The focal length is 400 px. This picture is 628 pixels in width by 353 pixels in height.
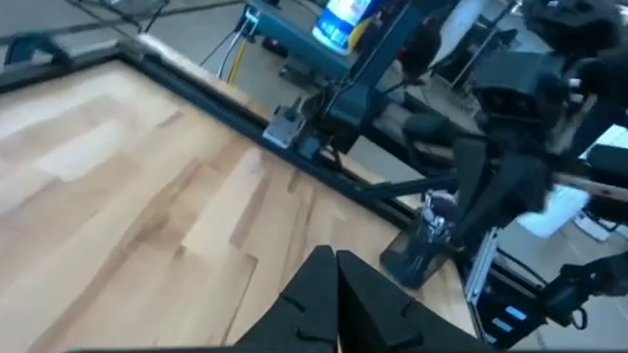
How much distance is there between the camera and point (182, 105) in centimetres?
68.4

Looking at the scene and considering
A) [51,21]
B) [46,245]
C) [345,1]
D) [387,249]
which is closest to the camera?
[46,245]

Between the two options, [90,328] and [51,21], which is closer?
[90,328]

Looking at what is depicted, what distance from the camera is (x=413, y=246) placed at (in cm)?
60.9

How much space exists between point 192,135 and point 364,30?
20.91 inches

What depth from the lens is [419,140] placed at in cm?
37.8

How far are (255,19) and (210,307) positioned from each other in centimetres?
80.9

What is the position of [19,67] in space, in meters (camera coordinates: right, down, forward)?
(-0.372, -0.138, 0.496)

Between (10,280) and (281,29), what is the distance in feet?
2.70

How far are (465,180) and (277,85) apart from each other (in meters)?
3.33

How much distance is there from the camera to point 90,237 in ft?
1.24

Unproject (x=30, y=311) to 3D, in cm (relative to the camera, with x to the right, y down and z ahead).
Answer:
(-21.9, 10.4, 29.5)

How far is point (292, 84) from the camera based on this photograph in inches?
146.80

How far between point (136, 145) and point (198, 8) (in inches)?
157.06

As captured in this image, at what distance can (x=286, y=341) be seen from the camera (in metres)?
0.06

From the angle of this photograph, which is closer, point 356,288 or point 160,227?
point 356,288

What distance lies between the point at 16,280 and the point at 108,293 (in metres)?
0.07

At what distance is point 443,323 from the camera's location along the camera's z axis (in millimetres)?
66

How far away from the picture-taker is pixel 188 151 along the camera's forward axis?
58.5 centimetres

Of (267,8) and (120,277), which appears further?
(267,8)

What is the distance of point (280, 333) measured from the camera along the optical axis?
2.39 inches

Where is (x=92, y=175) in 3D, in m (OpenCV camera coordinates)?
(-0.250, -0.001, 0.442)

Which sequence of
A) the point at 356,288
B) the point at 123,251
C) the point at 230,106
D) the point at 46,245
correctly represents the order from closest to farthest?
the point at 356,288 < the point at 46,245 < the point at 123,251 < the point at 230,106
